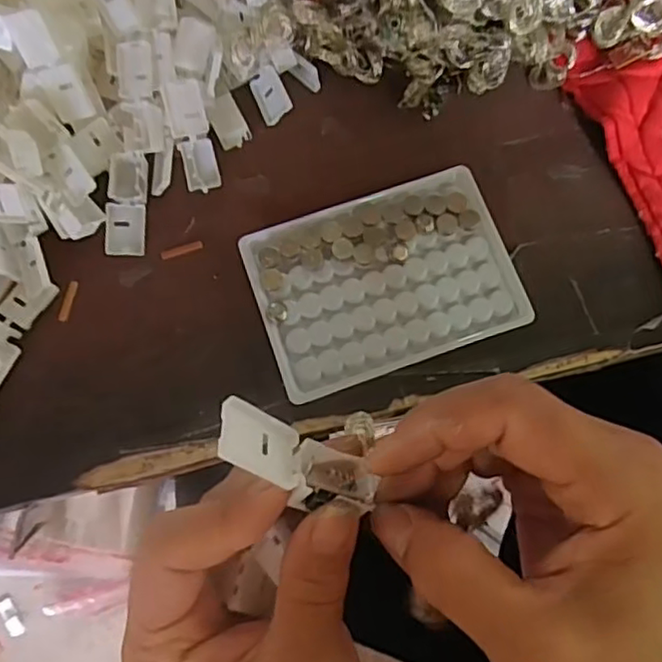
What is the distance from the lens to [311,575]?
191 millimetres

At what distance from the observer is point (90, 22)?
0.333 metres

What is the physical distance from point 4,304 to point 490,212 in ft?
0.845

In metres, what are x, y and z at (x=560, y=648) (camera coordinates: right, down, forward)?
(0.061, 0.084, 0.170)

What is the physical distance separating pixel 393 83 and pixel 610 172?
13.1cm

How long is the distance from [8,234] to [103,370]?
0.284 ft

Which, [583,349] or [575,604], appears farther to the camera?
[583,349]

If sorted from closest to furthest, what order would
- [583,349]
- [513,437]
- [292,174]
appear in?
[513,437], [583,349], [292,174]

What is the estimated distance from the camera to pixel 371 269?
1.100ft

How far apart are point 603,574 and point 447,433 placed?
5.5 cm

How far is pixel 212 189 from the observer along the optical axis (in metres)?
0.349

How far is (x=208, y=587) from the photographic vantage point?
0.694 ft

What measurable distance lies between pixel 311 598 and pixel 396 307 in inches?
6.73

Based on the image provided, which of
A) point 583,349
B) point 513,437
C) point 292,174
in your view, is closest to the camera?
point 513,437

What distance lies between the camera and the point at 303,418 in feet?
1.042

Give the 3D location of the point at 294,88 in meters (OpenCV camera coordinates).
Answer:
(-0.021, -0.139, 0.368)

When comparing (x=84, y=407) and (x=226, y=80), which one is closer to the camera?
(x=84, y=407)

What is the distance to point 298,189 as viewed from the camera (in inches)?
14.09

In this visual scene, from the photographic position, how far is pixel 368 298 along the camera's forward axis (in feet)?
1.090

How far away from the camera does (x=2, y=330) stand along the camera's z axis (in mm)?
332

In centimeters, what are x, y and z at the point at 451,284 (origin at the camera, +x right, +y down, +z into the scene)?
(6.3, -2.4, 33.2)

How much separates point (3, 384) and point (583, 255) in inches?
11.91
